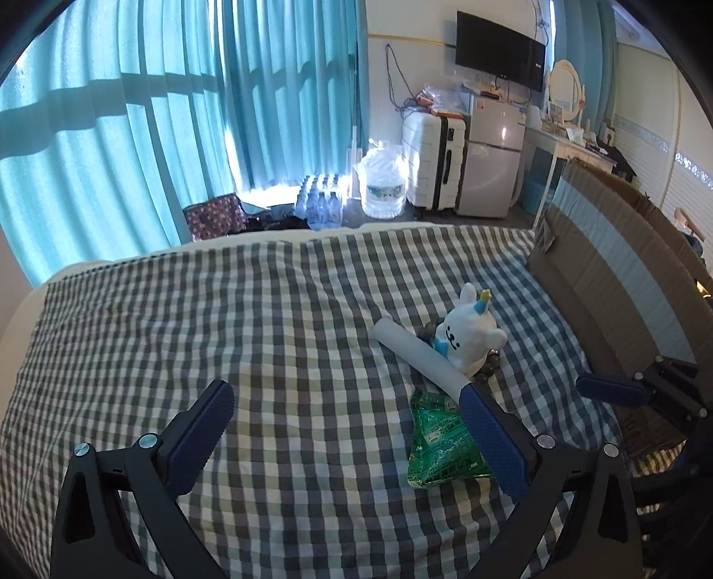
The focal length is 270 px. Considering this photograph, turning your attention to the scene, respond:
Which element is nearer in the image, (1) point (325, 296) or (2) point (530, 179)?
(1) point (325, 296)

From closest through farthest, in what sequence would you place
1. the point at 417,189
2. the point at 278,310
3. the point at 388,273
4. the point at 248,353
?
the point at 248,353, the point at 278,310, the point at 388,273, the point at 417,189

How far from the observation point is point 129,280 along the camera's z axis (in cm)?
27.4

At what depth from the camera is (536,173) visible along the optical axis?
1.496 meters

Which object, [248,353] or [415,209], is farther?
[415,209]

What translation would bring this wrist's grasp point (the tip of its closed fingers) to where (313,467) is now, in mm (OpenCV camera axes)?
(-22, 77, 35)

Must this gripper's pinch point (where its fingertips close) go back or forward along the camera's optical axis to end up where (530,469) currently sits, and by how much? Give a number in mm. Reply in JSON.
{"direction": "back", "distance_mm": 77}

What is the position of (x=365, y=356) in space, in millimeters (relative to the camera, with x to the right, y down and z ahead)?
(17, 42, 227)

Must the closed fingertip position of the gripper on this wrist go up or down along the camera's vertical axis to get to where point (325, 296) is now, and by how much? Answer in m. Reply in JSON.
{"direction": "up", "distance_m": 0.044}

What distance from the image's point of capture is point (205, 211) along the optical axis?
1.288 m

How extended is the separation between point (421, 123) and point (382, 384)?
1.457 metres

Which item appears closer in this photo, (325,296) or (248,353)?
(248,353)

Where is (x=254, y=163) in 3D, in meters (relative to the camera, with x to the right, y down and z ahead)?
(-0.648, -1.007, 1.689)

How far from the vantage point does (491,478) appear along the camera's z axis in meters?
0.148

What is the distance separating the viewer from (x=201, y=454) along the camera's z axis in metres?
0.071

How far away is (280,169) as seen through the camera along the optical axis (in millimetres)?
1761

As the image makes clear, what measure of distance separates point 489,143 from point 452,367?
1604 millimetres

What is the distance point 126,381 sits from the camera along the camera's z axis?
20.1cm

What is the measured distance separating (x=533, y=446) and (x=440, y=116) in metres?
1.564

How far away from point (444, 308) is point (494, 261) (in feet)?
0.375

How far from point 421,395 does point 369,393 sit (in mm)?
40

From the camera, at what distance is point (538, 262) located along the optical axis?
0.254 m

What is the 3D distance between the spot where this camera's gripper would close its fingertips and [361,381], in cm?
8.6

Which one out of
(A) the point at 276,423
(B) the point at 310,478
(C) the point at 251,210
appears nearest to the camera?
(B) the point at 310,478

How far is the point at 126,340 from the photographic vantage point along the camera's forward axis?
23.2cm

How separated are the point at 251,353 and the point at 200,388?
0.182ft

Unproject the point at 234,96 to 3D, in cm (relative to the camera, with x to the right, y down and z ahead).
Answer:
(-72.4, -136.0, 129.1)
